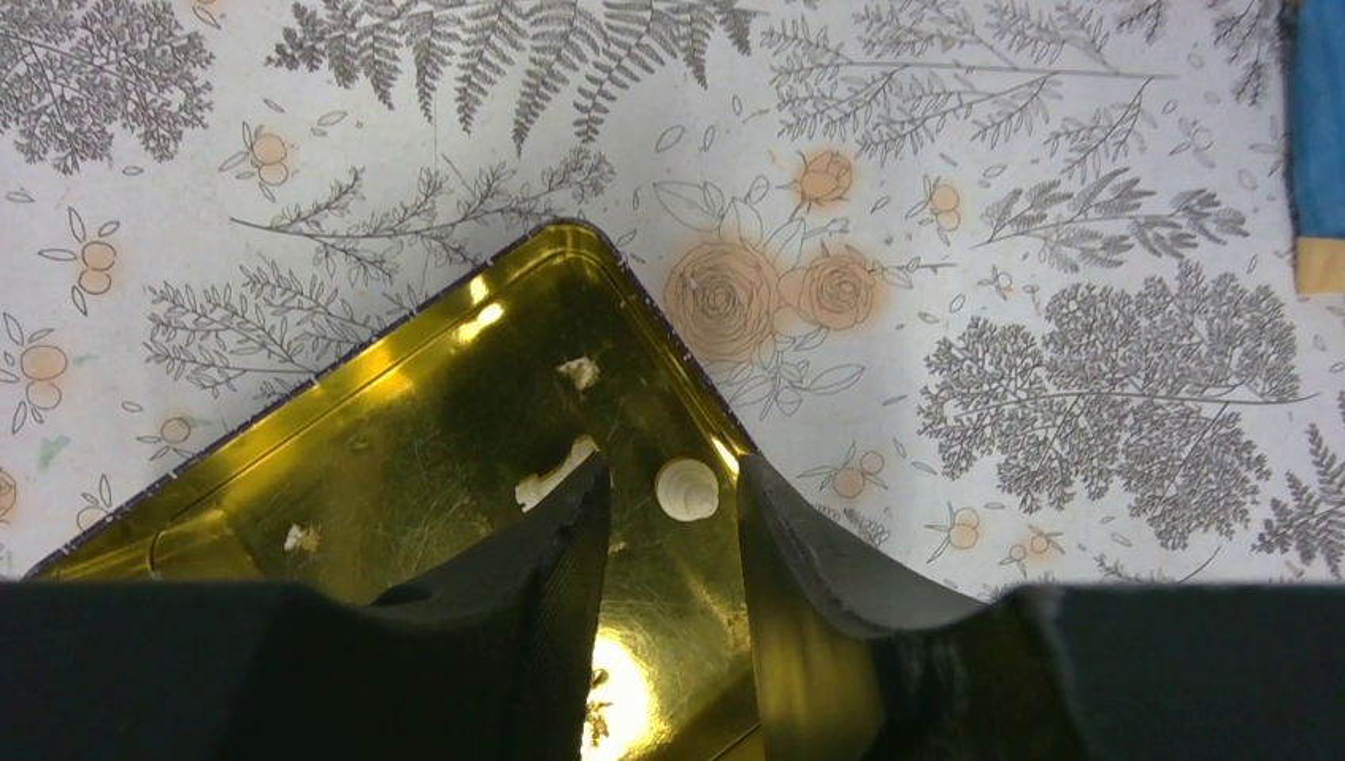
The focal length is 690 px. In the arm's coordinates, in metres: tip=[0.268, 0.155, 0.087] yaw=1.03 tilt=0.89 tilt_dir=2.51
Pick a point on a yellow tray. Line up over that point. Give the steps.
Yellow tray: at (384, 463)
Going straight down, the gripper lands at: (652, 446)
Offset right in the picture ≈ -0.086 m
Offset up in the picture ≈ -0.005 m
Picture right, in the arm's axes = (cos(yaw), sin(yaw)) = (cos(1.03), sin(1.03)) = (0.515, 0.857)
Picture up, in the arm's axes = (-sin(yaw), cos(yaw)) = (-0.857, 0.515)
Move = offset right · picture right + offset up · picture up = -0.086 · (0.515, 0.857) + (-0.005) · (-0.857, 0.515) = (-0.040, -0.076) m
New position = tip + move = (0.268, 0.155) + (-0.040, -0.076) = (0.228, 0.079) m
Length of the move = √((-0.040)² + (-0.076)²) = 0.086 m
Lined up before moving (within 0.02 m)? 0.086 ≥ 0.02, so no
